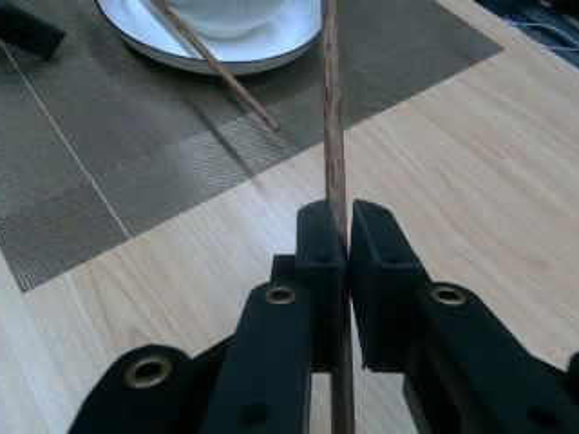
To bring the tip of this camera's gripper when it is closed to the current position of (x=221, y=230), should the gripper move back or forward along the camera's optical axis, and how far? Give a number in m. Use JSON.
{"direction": "forward", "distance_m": 0.121}

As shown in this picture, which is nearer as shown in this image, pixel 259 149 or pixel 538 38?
pixel 259 149

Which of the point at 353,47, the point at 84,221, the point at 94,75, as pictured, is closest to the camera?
the point at 84,221

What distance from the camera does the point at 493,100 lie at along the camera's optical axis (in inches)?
13.43

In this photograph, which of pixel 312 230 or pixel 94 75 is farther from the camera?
pixel 94 75

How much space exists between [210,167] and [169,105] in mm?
64

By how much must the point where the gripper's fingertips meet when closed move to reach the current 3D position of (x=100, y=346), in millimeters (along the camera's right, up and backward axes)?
(-103, -55, -78)

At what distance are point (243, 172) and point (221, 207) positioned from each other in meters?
0.03

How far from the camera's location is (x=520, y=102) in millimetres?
346

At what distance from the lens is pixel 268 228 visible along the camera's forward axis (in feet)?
0.78

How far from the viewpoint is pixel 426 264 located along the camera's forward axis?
0.781ft

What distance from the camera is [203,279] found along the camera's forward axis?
215mm

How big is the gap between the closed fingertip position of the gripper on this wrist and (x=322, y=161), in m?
0.17

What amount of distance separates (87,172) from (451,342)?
0.790 feet

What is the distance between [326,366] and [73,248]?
18.3cm

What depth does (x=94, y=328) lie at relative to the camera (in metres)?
0.19

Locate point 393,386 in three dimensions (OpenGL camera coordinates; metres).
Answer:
(0.053, -0.086, -0.197)

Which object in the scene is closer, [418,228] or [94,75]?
[418,228]

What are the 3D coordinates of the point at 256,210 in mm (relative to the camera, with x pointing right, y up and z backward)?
(-20, 4, -244)

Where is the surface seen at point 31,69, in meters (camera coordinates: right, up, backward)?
(-0.185, 0.106, -0.285)

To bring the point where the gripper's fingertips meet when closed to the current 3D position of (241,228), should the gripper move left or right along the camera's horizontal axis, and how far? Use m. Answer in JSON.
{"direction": "left", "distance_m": 0.041}

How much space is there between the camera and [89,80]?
0.941 ft

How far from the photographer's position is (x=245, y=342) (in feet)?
0.20

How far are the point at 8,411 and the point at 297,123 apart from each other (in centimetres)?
23.2

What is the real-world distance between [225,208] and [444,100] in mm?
215

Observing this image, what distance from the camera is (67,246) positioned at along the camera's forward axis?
21.5 centimetres

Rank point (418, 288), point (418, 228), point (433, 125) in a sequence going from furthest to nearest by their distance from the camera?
1. point (433, 125)
2. point (418, 228)
3. point (418, 288)
